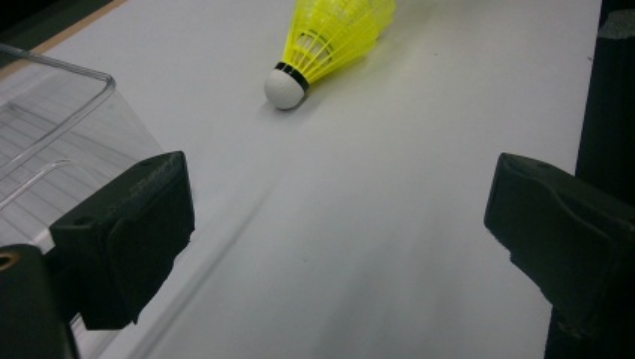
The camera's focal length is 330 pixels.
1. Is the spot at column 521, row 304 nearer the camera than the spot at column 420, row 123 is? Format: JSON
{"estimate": true}
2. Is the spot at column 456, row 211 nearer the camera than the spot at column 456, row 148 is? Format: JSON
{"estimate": true}
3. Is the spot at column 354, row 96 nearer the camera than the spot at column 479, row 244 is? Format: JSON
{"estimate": false}
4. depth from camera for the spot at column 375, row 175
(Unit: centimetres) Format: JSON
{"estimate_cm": 17.8}
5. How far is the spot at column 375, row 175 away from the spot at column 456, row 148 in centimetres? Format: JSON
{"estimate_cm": 4.8}
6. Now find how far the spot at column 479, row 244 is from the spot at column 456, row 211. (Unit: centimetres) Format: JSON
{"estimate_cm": 1.9}
